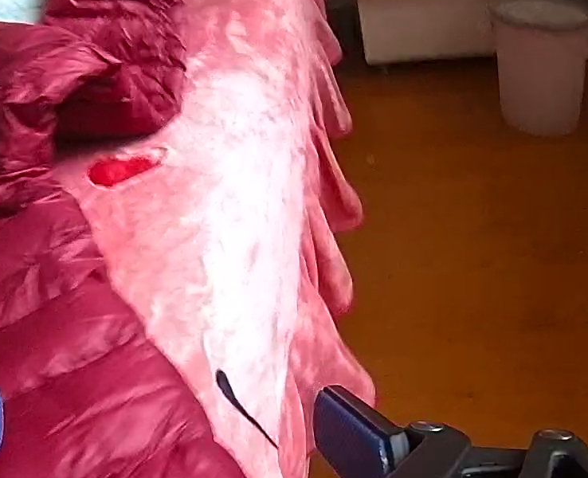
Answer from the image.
which of the spot at 488,96 and the spot at 186,319 does the camera see from farther away Answer: spot at 488,96
What's the camera's distance to the spot at 29,232 in cm? Answer: 27.2
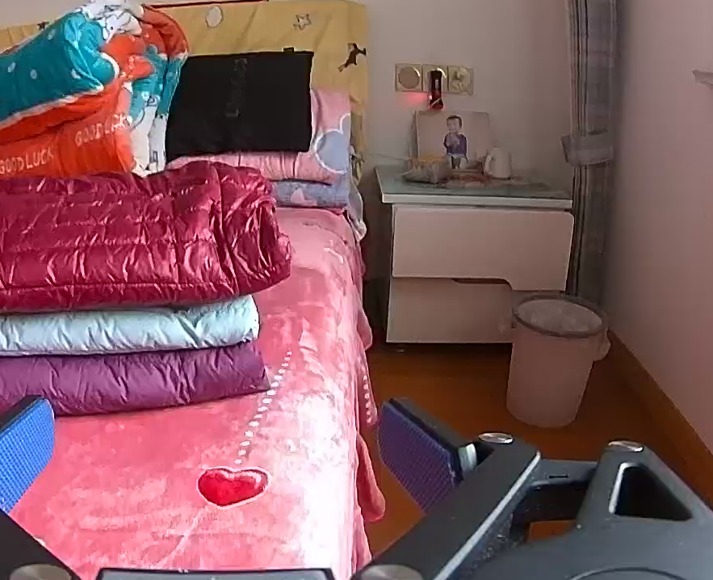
which of the spot at 141,103 and the spot at 465,30 does the camera see from farther away Answer: spot at 465,30
What's the camera's distance to the spot at 470,253 in cm? Answer: 158.6
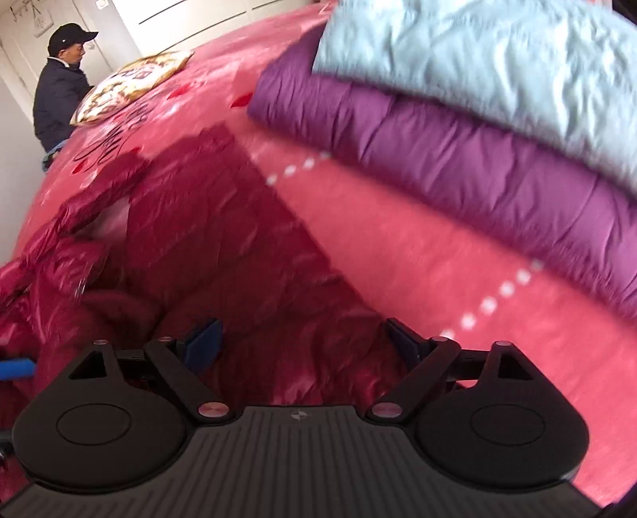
which of the spot at 257,381 and the spot at 279,48 does the camera see from farther away Answer: spot at 279,48
What's the camera's distance to the spot at 405,302 in cm? Answer: 12.7
